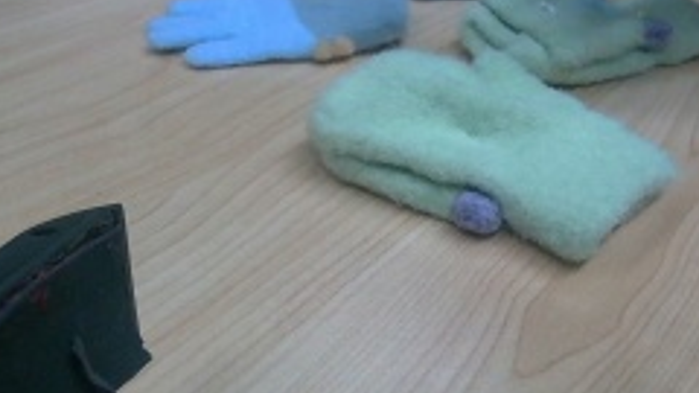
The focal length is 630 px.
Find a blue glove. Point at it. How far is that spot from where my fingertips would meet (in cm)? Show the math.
Where the fingertips would meet: pixel (441, 246), depth: about 11.2 cm
Blue glove: pixel (266, 24), depth: about 31.0 cm
Ahead = object depth - fingertip depth = 31.0 - 11.2 = 19.8 cm
Right of the fingertips: about -6.7 cm
Down from the fingertips: about -9.7 cm
Distance = sqrt(ahead^2 + right^2 + down^2) = sqrt(19.8^2 + (-6.7)^2 + (-9.7)^2) = 23.0 cm
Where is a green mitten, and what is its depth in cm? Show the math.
Position in the image: (432, 126)
Opposite edges: (336, 83), (642, 205)
Span in the image = sqrt((642 - 336)^2 + (205 - 83)^2) = 329 px
Real span: about 10.8 cm
Depth = focal length * real span / span in the image = 630 * 10.8 / 329 = 20.7 cm
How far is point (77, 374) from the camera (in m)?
0.074
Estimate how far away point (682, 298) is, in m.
0.176
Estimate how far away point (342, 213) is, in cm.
20.7
